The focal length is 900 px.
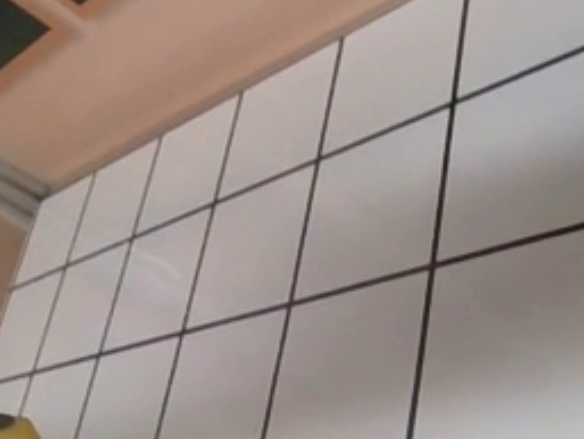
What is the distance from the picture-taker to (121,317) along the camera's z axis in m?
0.654

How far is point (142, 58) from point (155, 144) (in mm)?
70

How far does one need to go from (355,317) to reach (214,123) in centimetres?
26.7

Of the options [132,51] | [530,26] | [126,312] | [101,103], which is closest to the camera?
[530,26]

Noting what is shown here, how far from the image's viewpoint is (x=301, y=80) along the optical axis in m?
0.629

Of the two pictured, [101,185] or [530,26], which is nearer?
[530,26]

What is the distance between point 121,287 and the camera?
676 millimetres

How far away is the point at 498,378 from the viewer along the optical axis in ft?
1.268

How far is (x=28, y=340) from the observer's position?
0.752 m

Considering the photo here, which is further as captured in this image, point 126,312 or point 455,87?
point 126,312

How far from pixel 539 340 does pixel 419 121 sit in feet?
0.561

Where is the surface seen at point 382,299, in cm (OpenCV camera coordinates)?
(4.6, 4.1, 46.2)

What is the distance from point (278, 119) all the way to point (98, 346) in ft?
0.694

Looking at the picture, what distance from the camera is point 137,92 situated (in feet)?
2.526

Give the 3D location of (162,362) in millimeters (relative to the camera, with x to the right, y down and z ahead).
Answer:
(-86, 94, 582)

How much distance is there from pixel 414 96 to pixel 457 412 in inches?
8.09

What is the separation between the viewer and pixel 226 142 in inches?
26.17

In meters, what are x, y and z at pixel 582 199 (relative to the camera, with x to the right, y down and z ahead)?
(0.126, -0.008, 0.404)

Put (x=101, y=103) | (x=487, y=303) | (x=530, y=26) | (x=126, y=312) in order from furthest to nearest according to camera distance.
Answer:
1. (x=101, y=103)
2. (x=126, y=312)
3. (x=530, y=26)
4. (x=487, y=303)

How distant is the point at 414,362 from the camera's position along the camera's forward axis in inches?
16.74

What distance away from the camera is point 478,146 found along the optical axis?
1.543 feet

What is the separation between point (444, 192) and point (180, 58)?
1.053ft
